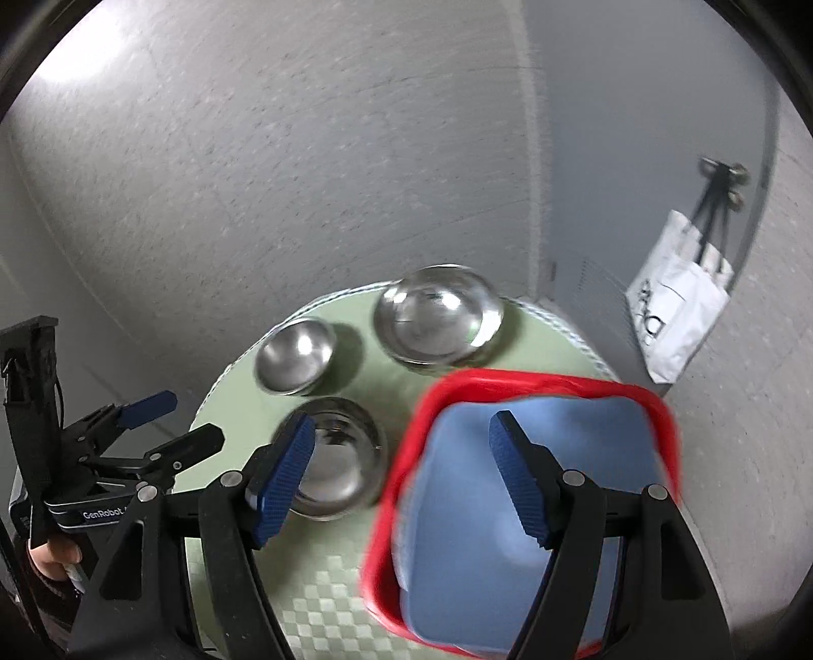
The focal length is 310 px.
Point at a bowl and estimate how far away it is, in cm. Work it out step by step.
Pixel: (436, 317)
Edge pixels: (382, 346), (491, 288)
Span in the image = √((491 - 382)² + (346 - 288)²) = 123 px
True span ≈ 14.9 cm
Depth = focal length × true span / span in the image = 310 × 14.9 / 123 = 37.6 cm
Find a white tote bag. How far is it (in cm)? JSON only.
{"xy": [664, 328], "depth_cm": 63.3}
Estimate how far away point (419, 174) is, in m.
0.99
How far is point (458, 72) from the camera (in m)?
0.76
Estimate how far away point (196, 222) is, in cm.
82.2
